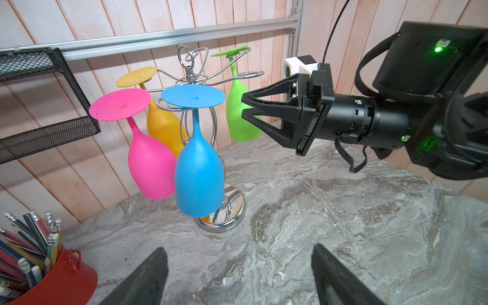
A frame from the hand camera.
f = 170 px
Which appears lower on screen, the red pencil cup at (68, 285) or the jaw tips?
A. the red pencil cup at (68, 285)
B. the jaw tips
A

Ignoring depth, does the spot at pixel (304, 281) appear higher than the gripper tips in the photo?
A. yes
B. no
B

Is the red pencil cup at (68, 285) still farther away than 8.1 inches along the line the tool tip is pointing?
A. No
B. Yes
A

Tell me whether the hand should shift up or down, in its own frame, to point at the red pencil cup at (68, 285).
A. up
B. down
B

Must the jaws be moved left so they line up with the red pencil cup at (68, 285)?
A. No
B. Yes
B

